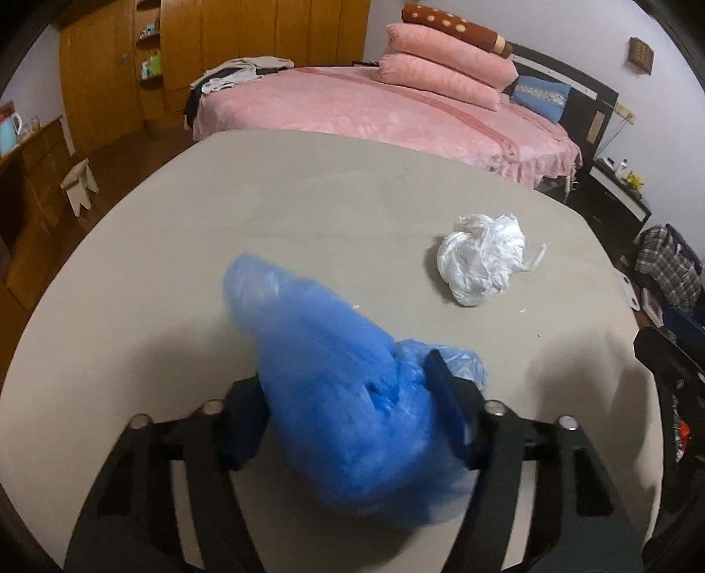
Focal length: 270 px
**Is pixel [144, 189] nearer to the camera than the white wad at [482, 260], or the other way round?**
white wad at [482, 260]

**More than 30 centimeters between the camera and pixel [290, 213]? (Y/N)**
N.

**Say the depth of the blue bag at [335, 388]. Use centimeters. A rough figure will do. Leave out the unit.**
8

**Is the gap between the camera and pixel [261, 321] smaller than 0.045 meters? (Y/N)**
N.

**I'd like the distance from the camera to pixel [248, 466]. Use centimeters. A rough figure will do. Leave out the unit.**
9

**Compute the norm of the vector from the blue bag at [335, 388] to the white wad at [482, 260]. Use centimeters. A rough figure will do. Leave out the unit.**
11

